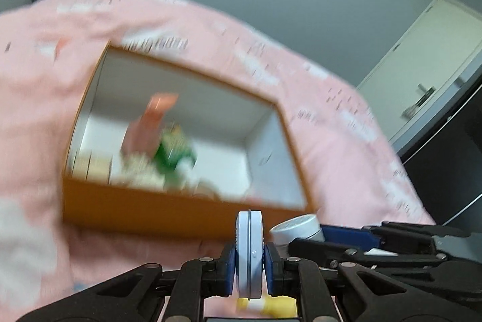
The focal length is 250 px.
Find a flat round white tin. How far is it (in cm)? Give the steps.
Position in the image: (249, 251)
Edge pixels: (249, 210), (249, 299)
Size in the image = 299 − 210 = 89 px
True size ≈ 5.2 cm
Distance = focal length × true size ÷ size in the image = 250 × 5.2 ÷ 89 = 14.6 cm
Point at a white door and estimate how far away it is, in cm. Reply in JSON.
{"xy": [436, 58], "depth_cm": 165.2}
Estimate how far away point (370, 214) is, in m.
0.361
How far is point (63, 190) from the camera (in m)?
0.172
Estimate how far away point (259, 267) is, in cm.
13.4
